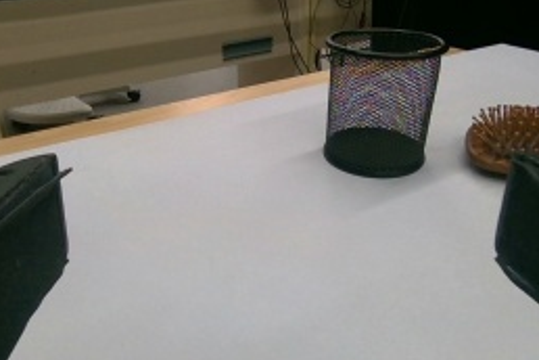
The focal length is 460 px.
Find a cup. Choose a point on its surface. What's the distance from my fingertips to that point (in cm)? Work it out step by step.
Where the fingertips would meet: pixel (269, 172), depth ≈ 11.4 cm
Cup: pixel (385, 61), depth ≈ 31.4 cm
Ahead = object depth - fingertip depth = 31.4 - 11.4 = 20.0 cm
Right of the fingertips ≈ 9.8 cm
Down from the fingertips ≈ -6.3 cm
Straight-line distance = √(ahead² + right² + down²) = √(20.0² + 9.8² + (-6.3)²) = 23.1 cm
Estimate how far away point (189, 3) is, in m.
1.509
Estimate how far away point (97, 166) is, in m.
0.395
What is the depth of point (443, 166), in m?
0.365
